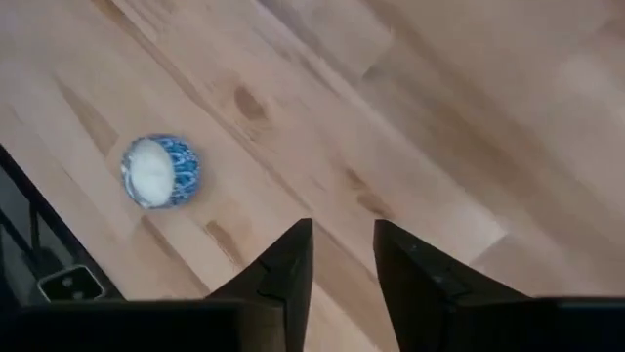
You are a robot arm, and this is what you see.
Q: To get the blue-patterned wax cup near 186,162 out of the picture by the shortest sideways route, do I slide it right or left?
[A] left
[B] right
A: A
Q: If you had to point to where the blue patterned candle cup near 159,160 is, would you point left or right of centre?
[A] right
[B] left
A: B
